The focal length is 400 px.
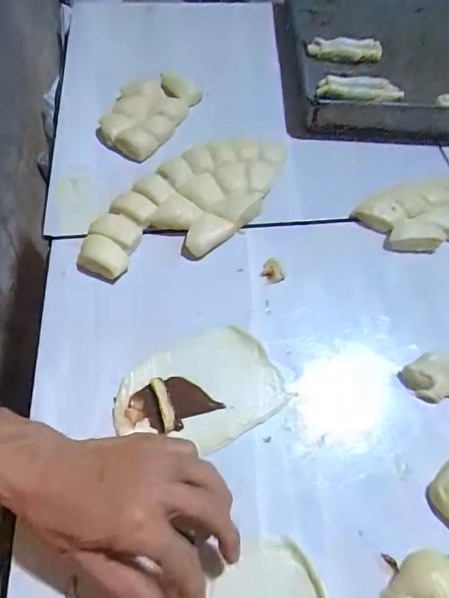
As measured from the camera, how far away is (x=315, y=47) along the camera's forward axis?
0.59 metres

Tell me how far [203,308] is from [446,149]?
380 millimetres

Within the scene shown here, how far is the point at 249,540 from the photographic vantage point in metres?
0.30

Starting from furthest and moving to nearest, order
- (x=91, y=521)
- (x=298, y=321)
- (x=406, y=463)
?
(x=298, y=321) → (x=406, y=463) → (x=91, y=521)

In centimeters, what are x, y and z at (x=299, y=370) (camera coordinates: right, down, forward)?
(6.9, 6.6, 37.0)

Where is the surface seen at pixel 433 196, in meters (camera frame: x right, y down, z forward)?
(0.239, -0.118, 0.460)

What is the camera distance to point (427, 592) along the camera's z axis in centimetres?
27.4

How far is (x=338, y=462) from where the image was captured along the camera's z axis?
1.086 feet

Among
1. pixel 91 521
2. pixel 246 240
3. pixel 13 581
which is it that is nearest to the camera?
pixel 91 521

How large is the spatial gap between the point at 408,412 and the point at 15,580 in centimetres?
33.3

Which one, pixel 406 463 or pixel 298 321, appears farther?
pixel 298 321

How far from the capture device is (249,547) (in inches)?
11.67

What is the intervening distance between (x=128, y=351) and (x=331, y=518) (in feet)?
0.94

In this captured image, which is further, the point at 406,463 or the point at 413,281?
the point at 413,281

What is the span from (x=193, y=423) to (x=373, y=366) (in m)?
0.17

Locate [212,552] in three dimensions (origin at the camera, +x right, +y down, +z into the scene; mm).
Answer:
(-9, 187, 295)

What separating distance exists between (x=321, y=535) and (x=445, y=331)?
22.1 cm

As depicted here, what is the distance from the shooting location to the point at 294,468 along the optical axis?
1.075ft

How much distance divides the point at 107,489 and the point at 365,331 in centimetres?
27.1

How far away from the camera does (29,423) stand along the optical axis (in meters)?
0.28

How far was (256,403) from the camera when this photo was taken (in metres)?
0.35

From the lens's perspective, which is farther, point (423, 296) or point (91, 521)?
point (423, 296)

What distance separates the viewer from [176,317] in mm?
480
